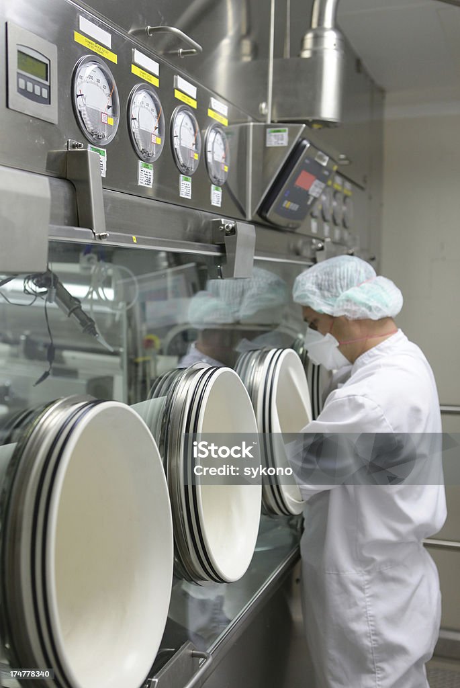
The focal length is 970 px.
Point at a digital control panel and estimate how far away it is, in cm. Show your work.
Pixel: (31, 74)
Endpoints: (21, 27), (41, 119)
Apparent size = sqrt((41 - 21)^2 + (119 - 27)^2) = 94 px
Physical size ≈ 12.7 cm
Depth = focal length * physical size / apparent size = 970 * 12.7 / 94 = 131.1 cm
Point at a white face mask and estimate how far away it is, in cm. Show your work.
Pixel: (324, 350)
Endpoints: (306, 334), (342, 367)
Apparent size = sqrt((342 - 306)^2 + (367 - 334)^2) = 49 px
Physical size ≈ 10.3 cm
Depth = focal length * physical size / apparent size = 970 * 10.3 / 49 = 203.9 cm
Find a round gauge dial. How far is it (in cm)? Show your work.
Pixel: (95, 101)
Endpoints: (88, 56), (103, 145)
Apparent size = sqrt((103 - 88)^2 + (145 - 56)^2) = 90 px
Physical size ≈ 13.1 cm
Depth = focal length * physical size / apparent size = 970 * 13.1 / 90 = 141.2 cm
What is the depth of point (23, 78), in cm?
129.7
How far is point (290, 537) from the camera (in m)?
2.074
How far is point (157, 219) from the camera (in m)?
1.551
